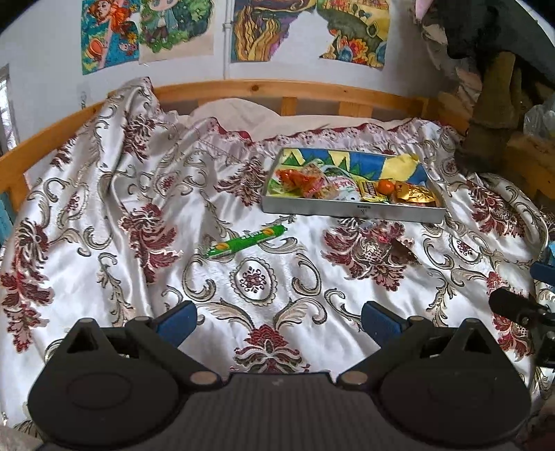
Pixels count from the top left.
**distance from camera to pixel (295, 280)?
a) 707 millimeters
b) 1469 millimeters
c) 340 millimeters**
c) 340 millimeters

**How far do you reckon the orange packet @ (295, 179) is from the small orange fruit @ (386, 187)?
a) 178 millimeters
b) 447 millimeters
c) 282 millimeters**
a) 178 millimeters

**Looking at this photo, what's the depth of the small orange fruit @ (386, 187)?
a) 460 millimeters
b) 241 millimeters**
a) 460 millimeters

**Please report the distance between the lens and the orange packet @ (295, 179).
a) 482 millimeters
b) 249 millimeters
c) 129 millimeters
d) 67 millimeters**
a) 482 millimeters

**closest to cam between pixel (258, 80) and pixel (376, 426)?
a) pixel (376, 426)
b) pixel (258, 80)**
a) pixel (376, 426)

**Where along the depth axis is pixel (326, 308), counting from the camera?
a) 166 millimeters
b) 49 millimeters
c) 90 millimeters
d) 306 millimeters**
d) 306 millimeters

